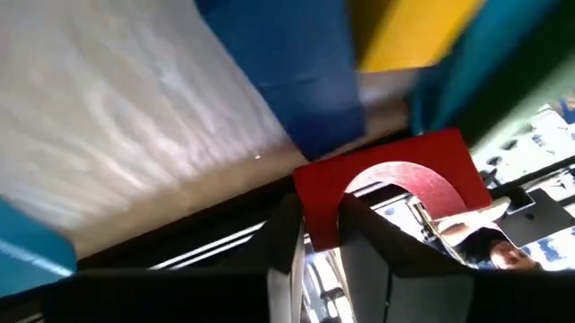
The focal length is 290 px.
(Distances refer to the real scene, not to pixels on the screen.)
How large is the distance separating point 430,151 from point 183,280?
98 mm

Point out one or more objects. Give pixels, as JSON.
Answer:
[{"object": "red arch block", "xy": [386, 183]}]

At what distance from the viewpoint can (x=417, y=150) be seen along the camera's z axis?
4.18 inches

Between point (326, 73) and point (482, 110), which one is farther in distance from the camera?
point (482, 110)

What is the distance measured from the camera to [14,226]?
9.1 cm

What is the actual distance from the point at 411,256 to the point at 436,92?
0.217 ft

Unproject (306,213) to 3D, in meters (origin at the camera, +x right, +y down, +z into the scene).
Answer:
(0.007, 0.017, 0.100)

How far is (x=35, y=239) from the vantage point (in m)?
0.10

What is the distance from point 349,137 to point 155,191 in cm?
7.8

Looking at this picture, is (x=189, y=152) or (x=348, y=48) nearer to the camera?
(x=348, y=48)

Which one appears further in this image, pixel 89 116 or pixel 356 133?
pixel 356 133

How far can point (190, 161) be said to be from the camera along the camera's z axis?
106mm

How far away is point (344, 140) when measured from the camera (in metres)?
0.11

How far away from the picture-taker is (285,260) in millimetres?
62

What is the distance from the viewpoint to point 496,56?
0.09 m

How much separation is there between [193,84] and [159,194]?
0.06 metres

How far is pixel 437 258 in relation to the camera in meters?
0.06

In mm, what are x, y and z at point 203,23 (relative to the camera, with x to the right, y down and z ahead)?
(-18, -30, 64)
